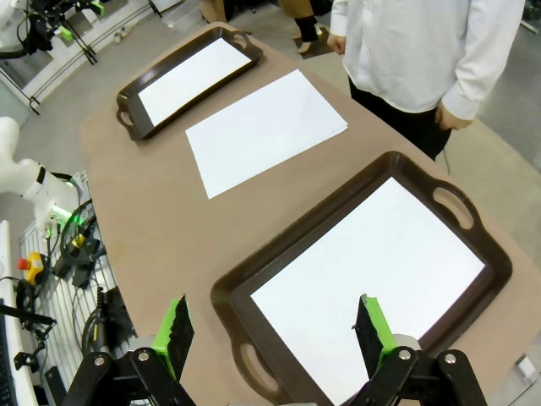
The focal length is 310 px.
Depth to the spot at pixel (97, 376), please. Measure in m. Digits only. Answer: 0.076
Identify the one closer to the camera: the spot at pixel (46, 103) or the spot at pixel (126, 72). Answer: spot at pixel (126, 72)
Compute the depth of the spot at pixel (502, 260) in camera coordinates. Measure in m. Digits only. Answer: 0.353
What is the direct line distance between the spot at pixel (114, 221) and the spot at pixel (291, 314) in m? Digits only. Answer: 0.439
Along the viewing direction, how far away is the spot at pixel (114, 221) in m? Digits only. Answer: 0.615
